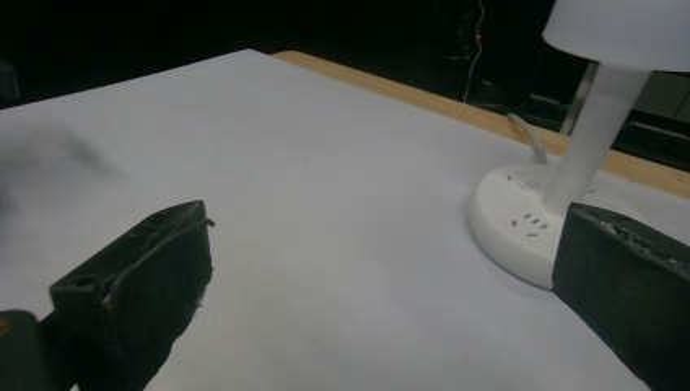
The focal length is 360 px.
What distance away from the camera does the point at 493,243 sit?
0.241 meters

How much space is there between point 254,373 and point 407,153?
0.253 m

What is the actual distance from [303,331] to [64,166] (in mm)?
297

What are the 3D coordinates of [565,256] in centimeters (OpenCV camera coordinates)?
(5.2, 1.4, 8.3)

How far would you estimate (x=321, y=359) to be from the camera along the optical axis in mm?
194

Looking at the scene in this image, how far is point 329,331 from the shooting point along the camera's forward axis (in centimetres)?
20.7

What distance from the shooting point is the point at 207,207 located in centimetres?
29.4

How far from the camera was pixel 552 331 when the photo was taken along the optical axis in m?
0.208

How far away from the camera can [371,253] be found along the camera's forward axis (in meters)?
0.257

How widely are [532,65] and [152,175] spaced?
2018mm

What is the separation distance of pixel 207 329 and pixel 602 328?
19.6 cm

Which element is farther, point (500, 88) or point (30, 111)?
point (500, 88)

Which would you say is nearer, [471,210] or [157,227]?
[157,227]

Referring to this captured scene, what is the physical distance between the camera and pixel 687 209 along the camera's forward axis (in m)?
0.302

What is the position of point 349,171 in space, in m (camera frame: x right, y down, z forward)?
(0.004, -0.022, 0.338)

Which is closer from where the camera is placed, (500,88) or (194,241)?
(194,241)

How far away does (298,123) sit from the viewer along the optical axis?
16.47 inches
